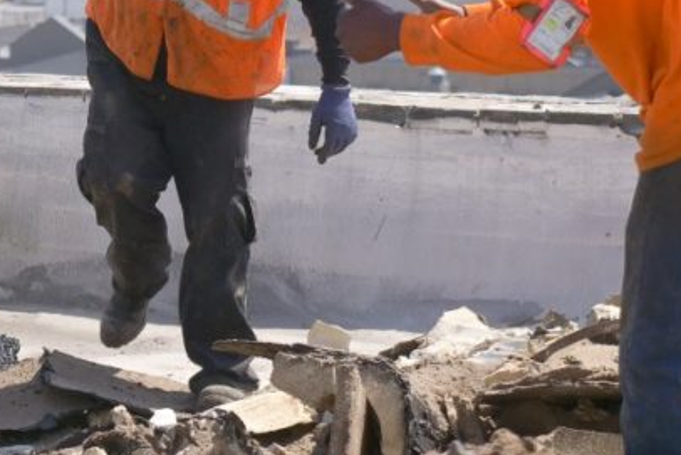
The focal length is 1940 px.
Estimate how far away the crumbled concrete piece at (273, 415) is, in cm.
483.2
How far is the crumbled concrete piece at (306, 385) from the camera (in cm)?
476.2
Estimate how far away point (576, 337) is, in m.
5.38
